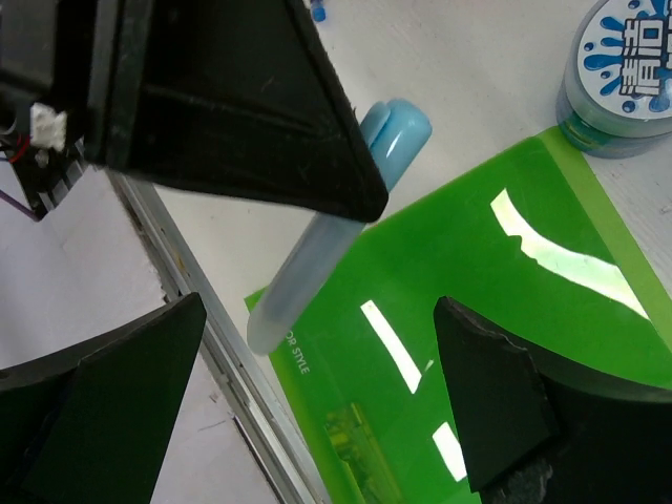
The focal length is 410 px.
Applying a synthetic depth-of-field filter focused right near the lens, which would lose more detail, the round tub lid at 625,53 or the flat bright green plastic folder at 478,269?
the flat bright green plastic folder
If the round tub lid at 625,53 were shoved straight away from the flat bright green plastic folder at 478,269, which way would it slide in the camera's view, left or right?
right
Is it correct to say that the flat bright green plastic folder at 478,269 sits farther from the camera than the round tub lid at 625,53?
yes
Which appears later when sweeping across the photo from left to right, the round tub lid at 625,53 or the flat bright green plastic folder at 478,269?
the round tub lid
